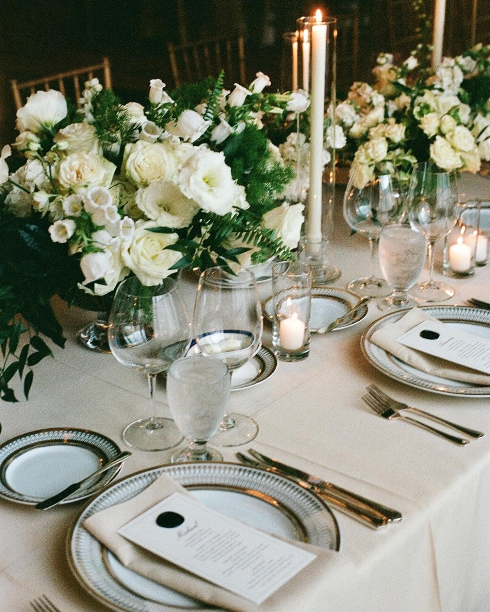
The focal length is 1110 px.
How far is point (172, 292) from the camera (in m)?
1.373
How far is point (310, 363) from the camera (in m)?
1.567
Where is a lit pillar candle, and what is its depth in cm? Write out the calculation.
Location: (316, 124)
Endpoints: (315, 241), (318, 10)
Size in the image = √((318 − 315)² + (241 − 10)²) = 231 px
Actual size ≈ 38.1 cm
Distance = focal length × actual size / size in the image = 1110 × 38.1 / 231 = 183.1 cm
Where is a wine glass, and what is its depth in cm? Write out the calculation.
Location: (229, 335)
Endpoints: (222, 268), (236, 445)
Size in the image = √((236 − 222)² + (445 − 268)²) = 178 px
Actual size ≈ 22.6 cm
Distance = focal length × actual size / size in the image = 1110 × 22.6 / 178 = 140.9 cm
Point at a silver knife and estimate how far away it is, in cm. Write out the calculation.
Location: (330, 488)
Endpoints: (249, 452), (401, 518)
Size in the image = √((401 − 249)² + (518 − 452)²) = 166 px
Actual size ≈ 18.9 cm
Distance = focal length × actual size / size in the image = 1110 × 18.9 / 166 = 126.4 cm
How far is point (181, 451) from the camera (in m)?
1.363
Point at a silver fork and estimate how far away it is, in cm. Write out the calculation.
Location: (422, 412)
Endpoints: (367, 389), (480, 437)
Size in the image = √((480 − 367)² + (437 − 389)²) = 123 px
Actual size ≈ 15.9 cm
Distance = focal length × actual size / size in the image = 1110 × 15.9 / 123 = 143.5 cm
